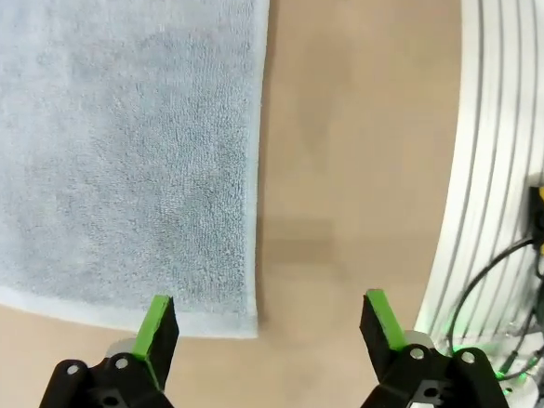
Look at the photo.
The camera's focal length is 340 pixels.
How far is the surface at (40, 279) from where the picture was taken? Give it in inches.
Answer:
8.0 in
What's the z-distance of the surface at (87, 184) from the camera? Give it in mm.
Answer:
186 mm
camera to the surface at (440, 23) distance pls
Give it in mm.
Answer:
160 mm
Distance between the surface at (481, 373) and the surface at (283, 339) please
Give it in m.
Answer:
0.153 m
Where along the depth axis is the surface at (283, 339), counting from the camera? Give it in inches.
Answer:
8.5 in
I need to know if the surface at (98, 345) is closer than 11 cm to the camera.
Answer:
no
